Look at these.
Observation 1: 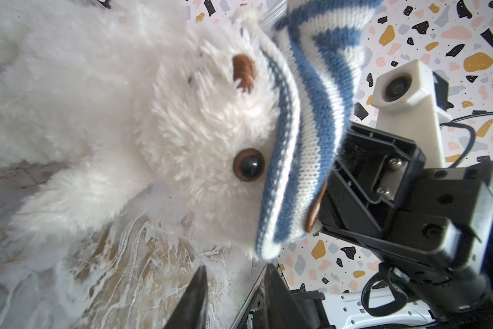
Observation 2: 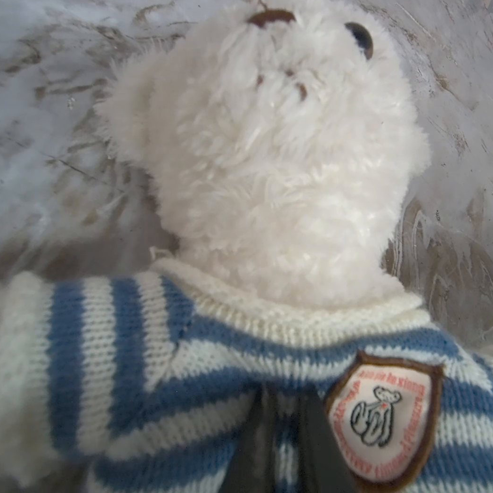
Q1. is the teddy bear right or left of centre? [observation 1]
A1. Left.

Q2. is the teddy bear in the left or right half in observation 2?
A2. Left.

